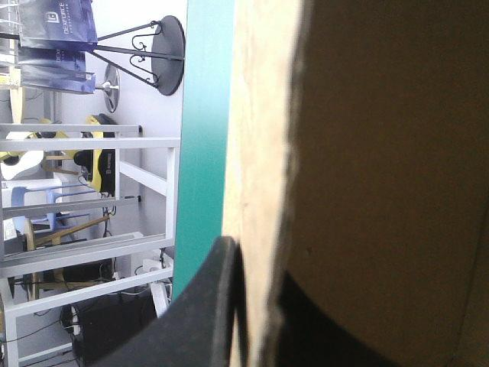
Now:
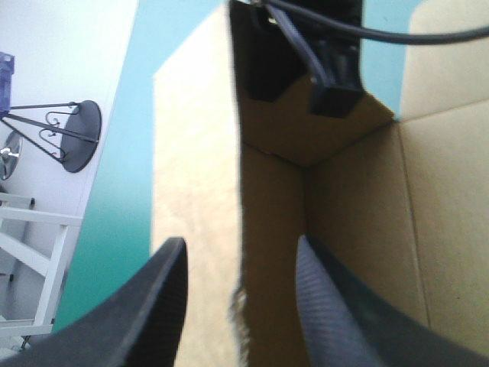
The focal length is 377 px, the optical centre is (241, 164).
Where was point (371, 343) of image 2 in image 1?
on the gripper
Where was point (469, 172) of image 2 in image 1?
out of view
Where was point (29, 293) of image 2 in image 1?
[156, 208]
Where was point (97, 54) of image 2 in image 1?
out of view
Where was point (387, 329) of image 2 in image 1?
on the gripper
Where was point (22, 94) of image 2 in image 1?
[106, 24]
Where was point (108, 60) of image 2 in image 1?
out of view
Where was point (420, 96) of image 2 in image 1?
out of view
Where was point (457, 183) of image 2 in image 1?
out of view
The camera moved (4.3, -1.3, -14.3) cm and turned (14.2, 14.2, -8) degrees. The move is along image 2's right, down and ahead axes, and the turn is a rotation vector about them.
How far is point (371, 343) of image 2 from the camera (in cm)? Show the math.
Same point in image 1: it moves with the camera, so can't triangulate
Depth: about 6.5 cm
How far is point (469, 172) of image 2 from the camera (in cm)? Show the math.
Same point in image 1: out of view, so can't triangulate
Depth: about 26.0 cm
